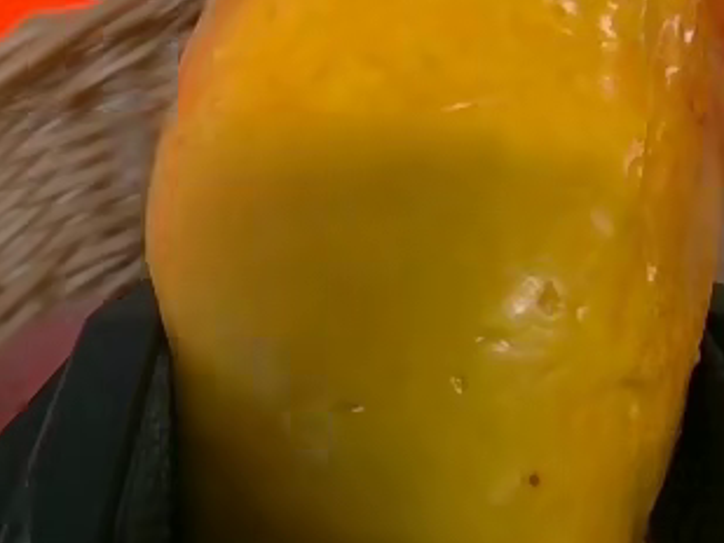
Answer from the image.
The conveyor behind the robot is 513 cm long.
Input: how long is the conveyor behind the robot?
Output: It's 513 cm long.
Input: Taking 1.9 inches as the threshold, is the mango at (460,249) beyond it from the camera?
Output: Yes.
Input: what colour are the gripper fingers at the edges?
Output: They're black.
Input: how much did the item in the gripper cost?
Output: Can't tell from a photo.
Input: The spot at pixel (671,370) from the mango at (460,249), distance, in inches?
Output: As the crow flies, the spot at pixel (671,370) to the mango at (460,249) is 0.8 inches.
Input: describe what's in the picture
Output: A close-up of a shiny yellow-orange object, possibly a fruit, between dark gripper fingers, with a tan woven surface behind it on the left.
